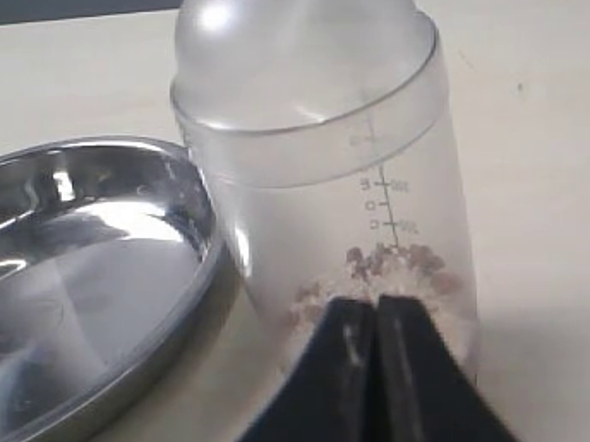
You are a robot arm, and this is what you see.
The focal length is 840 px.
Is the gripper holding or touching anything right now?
The dark gripper is right in front of the clear container, but it's hard to tell whether it is touching it.
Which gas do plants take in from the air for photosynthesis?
Carbon dioxide
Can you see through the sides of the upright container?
Yes, its sides are see-through.
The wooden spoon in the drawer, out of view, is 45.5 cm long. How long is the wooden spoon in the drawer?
The wooden spoon is 45.5 cm long.
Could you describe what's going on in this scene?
A clear container with measurement markings and a domed top stands on a pale surface, with some pale and reddish-brown bits at the bottom. A shiny round metal dish sits to its left. The dark fingers of a gripper reach in from the bottom of the view.
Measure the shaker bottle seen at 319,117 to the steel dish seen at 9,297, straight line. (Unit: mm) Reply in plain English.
Somewhere around 257 mm.
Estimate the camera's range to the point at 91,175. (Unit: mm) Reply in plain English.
Its depth is about 452 mm.
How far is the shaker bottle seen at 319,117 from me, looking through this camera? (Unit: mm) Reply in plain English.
Roughly 220 mm from the viewpoint.
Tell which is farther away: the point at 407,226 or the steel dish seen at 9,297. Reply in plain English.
The more distant is the steel dish seen at 9,297.
